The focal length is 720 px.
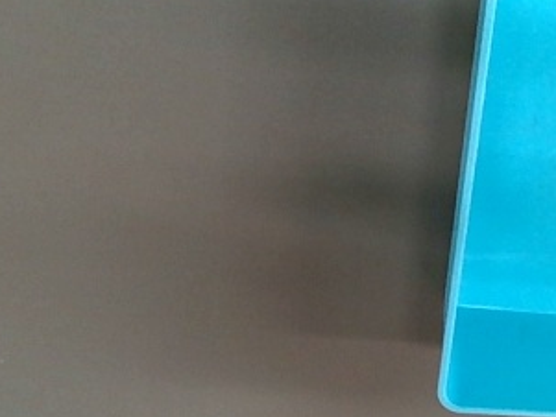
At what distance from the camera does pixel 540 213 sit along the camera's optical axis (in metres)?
0.45

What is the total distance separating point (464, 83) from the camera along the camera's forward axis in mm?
426

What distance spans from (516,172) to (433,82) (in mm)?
81

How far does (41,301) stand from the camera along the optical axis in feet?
1.76

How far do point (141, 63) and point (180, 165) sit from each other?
0.223 ft

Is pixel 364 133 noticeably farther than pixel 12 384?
No

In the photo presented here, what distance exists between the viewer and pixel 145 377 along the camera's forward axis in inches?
21.69

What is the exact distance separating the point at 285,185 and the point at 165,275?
0.365 ft

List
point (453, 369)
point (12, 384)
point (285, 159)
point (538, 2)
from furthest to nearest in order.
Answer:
1. point (12, 384)
2. point (285, 159)
3. point (453, 369)
4. point (538, 2)

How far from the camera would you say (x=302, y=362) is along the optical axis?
52.5 cm

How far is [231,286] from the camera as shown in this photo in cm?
50.8

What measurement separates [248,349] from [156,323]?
6.9 cm

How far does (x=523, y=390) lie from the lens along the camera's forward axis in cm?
40.7

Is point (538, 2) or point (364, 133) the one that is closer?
point (538, 2)

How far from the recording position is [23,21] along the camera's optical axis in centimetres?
45.5

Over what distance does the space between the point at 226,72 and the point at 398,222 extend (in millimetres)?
146

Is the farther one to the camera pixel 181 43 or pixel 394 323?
pixel 394 323

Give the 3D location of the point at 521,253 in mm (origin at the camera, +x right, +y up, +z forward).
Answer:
(164, -30, 465)

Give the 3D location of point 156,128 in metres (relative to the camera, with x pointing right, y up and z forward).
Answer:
(-0.076, 0.051, 0.469)

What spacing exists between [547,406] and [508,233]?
0.389 ft

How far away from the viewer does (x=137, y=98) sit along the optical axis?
0.46 metres

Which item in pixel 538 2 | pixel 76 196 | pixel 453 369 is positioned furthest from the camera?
pixel 76 196

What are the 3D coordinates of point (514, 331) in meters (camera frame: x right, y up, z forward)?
(0.159, -0.082, 0.463)
